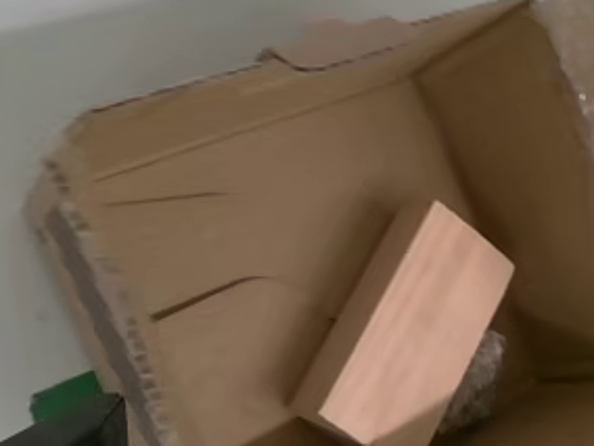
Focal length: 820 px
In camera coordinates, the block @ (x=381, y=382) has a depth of 15.2 inches.
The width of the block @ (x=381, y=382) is 2.6 inches.
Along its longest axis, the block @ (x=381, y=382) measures 4.9 inches.
